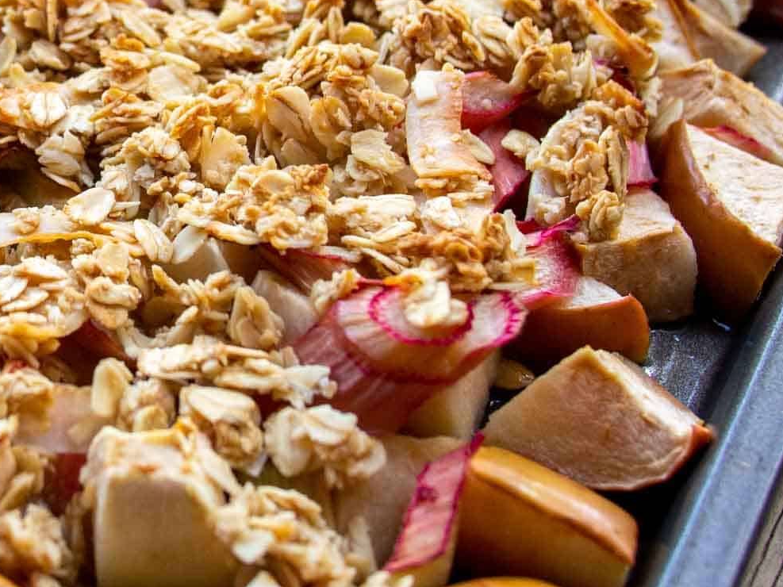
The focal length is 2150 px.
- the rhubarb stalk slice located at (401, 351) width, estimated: 2.1 centimeters
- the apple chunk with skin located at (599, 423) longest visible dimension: 3.6 centimeters
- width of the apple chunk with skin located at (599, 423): 2.2 centimeters
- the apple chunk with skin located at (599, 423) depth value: 35.1 centimeters
